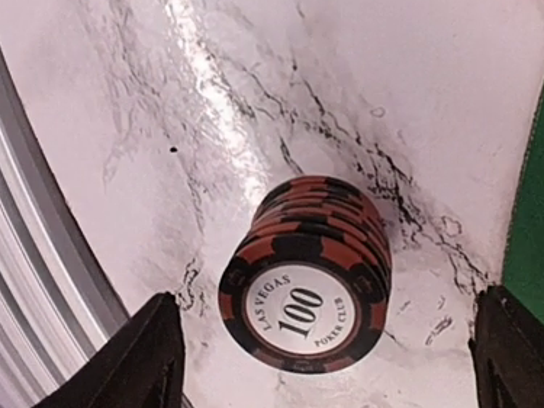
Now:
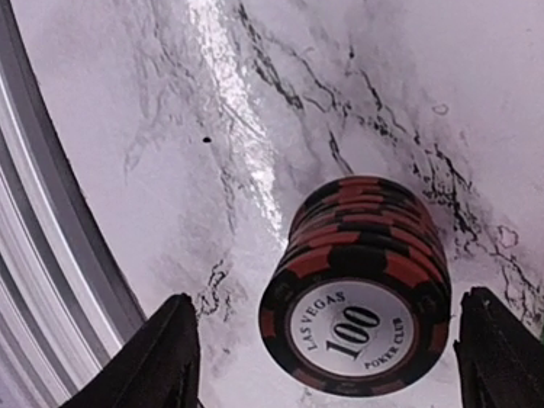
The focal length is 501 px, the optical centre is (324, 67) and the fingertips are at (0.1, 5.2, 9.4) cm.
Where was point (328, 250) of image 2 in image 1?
[272, 238]
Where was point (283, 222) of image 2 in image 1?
[245, 221]
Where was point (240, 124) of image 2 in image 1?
[201, 134]
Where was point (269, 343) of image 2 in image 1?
[229, 325]
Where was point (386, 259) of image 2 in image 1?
[322, 244]
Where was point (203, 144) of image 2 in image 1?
[170, 154]
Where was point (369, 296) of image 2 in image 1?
[310, 278]
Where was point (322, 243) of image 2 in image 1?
[268, 232]
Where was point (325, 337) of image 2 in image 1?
[277, 317]
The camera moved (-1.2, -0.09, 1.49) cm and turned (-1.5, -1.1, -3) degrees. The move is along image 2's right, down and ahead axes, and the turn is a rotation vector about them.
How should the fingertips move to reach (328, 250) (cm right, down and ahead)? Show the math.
In image 1: (272, 238)
Lens distortion: small
With the camera's turn undone = (272, 238) rotated by (1.5, 1.1, 3) degrees = (274, 221)
Parallax in x = 274 - 328 = -54 px
Pixels from centre = 274 - 324 = -50 px
Depth = (focal length * move right - pixels from centre * move ahead) / parallax = (501 * (-1.2) - (-50) * 1.49) / (-54) = (-601.2 - (-74.5)) / (-54) = -526.7 / (-54) = 9.8 cm
Right of the camera = (x - centre x) * depth / focal length = (328 - 324) * 9.8 / 501 = 0.1 cm
Down from the camera = (y - centre y) * depth / focal length = (250 - 67) * 9.8 / 501 = 3.6 cm
Offset = (right, down, depth) - fingertips = (0.1, 3.6, 9.8) - (0.1, 5.2, 9.4) = (0.0, -1.6, 0.4) cm
Is that point where the fingertips would close? maybe
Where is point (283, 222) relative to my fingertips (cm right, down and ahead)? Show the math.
In image 1: (245, 221)
Lens distortion: small
With the camera's turn undone = (245, 221) rotated by (1.5, 1.1, 3) degrees = (248, 202)
Parallax in x = 248 - 283 = -35 px
Pixels from centre = 248 - 324 = -76 px
Depth = (focal length * move right - pixels from centre * move ahead) / parallax = (501 * (-1.2) - (-76) * 1.49) / (-35) = (-601.2 - (-113.24)) / (-35) = -487.96 / (-35) = 13.9 cm
Right of the camera: about -1.2 cm
Down from the camera: about 4.5 cm
Offset = (right, down, depth) - fingertips = (-1.2, 4.5, 13.9) - (0.1, 5.2, 9.4) = (-1.3, -0.7, 4.5) cm
Is that point where the fingertips would close? no
